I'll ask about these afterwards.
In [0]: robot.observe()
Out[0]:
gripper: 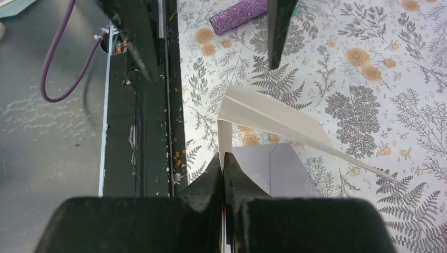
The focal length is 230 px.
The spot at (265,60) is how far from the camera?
It's 44.2 centimeters away.

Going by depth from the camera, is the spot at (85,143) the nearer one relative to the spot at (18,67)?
Yes.

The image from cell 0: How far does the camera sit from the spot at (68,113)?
46.0 centimeters, roughly.

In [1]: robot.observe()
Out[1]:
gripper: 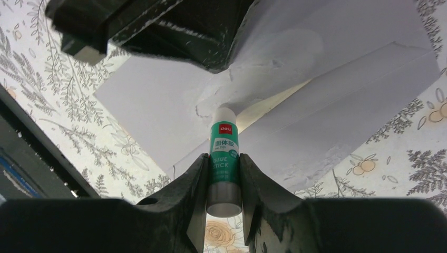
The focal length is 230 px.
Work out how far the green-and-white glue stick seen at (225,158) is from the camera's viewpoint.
Maybe 13.5 centimeters.

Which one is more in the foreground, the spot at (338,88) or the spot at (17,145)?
Pretty sure it's the spot at (338,88).

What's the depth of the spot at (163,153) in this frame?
The depth is 21.3 centimeters.

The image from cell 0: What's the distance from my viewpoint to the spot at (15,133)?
46.2 centimeters, roughly.

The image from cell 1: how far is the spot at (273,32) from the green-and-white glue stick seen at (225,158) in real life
Roughly 8.6 centimeters.

